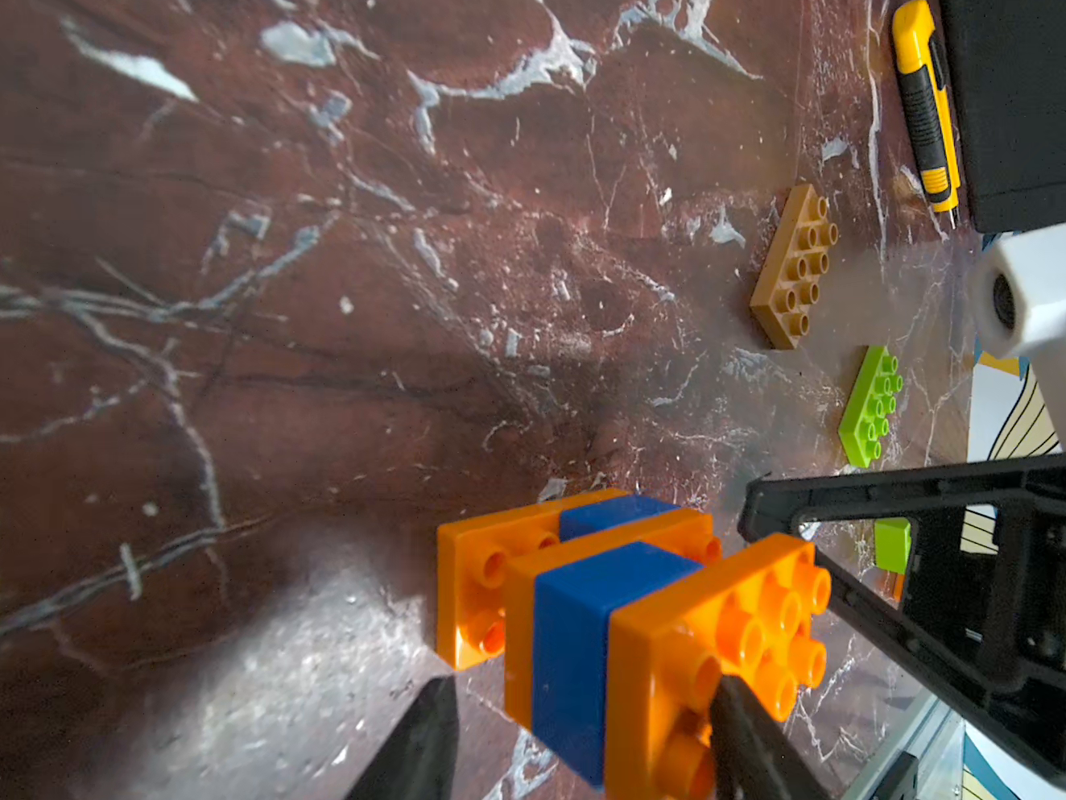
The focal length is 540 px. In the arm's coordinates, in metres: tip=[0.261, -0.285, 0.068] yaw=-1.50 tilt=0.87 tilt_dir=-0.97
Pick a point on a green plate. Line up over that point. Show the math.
Green plate: at (872, 404)
Spot straight below the gripper: (578, 698)
Gap right in the picture ≈ 0.272 m
Gap up in the picture ≈ 0.028 m
Picture right, in the arm's axes = (cos(yaw), sin(yaw)) = (cos(-1.50), sin(-1.50)) = (0.071, -0.997)
Picture up, in the arm's axes = (-sin(yaw), cos(yaw)) = (0.997, 0.071)
Move = gap right * picture right + gap up * picture up = 0.272 * (0.071, -0.997) + 0.028 * (0.997, 0.071) = (0.047, -0.269) m
Goal = tip + move = (0.261, -0.285) + (0.047, -0.269) = (0.308, -0.554) m
Length of the move = sqrt(0.047^2 + (-0.269)^2) = 0.273 m
Already lined up (within 0.02 m)? 0.273 >= 0.02, so no
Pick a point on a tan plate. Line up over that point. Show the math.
Tan plate: at (795, 266)
Spot straight below the gripper: (578, 698)
Gap right in the picture ≈ 0.167 m
Gap up in the picture ≈ 0.090 m
Picture right, in the arm's axes = (cos(yaw), sin(yaw)) = (cos(-1.50), sin(-1.50)) = (0.071, -0.997)
Picture up, in the arm's axes = (-sin(yaw), cos(yaw)) = (0.997, 0.071)
Move = gap right * picture right + gap up * picture up = 0.167 * (0.071, -0.997) + 0.090 * (0.997, 0.071) = (0.102, -0.160) m
Goal = tip + move = (0.261, -0.285) + (0.102, -0.160) = (0.363, -0.445) m
Length of the move = sqrt(0.102^2 + (-0.160)^2) = 0.190 m
Already lined up (within 0.02 m)? 0.190 >= 0.02, so no
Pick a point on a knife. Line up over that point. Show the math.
Knife: at (926, 102)
Spot straight below the gripper: (578, 698)
Gap right in the picture ≈ 0.336 m
Gap up in the picture ≈ 0.202 m
Picture right, in the arm's axes = (cos(yaw), sin(yaw)) = (cos(-1.50), sin(-1.50)) = (0.071, -0.997)
Picture up, in the arm's axes = (-sin(yaw), cos(yaw)) = (0.997, 0.071)
Move = gap right * picture right + gap up * picture up = 0.336 * (0.071, -0.997) + 0.202 * (0.997, 0.071) = (0.225, -0.321) m
Goal = tip + move = (0.261, -0.285) + (0.225, -0.321) = (0.486, -0.606) m
Length of the move = sqrt(0.225^2 + (-0.321)^2) = 0.392 m
Already lined up (within 0.02 m)? 0.392 >= 0.02, so no
